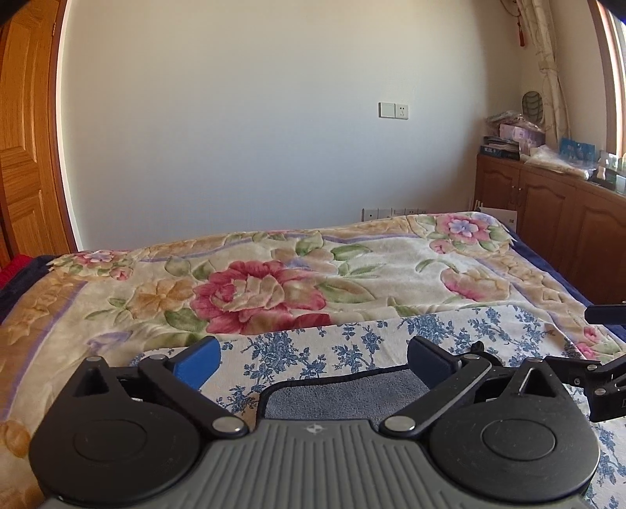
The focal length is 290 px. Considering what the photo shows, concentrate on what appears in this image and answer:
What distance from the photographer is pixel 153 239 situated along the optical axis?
1488 mm

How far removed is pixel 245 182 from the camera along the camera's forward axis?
1.445 m

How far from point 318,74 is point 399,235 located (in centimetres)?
104.0

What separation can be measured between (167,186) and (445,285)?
4.674ft

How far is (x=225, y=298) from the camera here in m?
0.555

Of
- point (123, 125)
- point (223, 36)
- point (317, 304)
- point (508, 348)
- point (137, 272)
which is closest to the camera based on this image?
point (508, 348)

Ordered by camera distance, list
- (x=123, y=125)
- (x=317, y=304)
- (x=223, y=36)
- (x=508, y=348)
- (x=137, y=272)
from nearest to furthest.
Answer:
(x=508, y=348) < (x=317, y=304) < (x=137, y=272) < (x=223, y=36) < (x=123, y=125)

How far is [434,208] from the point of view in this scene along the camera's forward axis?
65.20 inches

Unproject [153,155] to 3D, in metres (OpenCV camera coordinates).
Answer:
(-0.862, -0.613, 1.287)

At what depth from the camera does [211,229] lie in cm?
152.4

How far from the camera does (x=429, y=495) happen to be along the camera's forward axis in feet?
0.125

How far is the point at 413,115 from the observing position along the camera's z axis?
54.89 inches

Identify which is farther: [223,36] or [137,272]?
[223,36]

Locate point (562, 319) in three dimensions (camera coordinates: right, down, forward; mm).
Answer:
(490, 96, 420)

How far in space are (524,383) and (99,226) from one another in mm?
1921

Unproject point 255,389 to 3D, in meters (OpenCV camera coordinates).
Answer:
(-0.073, 0.143, 0.327)

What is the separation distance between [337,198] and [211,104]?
84.6 centimetres

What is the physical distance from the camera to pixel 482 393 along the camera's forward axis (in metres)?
0.083

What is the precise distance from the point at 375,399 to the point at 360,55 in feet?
5.179

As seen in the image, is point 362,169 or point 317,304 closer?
point 317,304

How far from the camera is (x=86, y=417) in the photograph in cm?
4.9

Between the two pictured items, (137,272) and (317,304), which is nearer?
(317,304)

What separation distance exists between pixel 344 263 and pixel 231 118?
3.553 ft
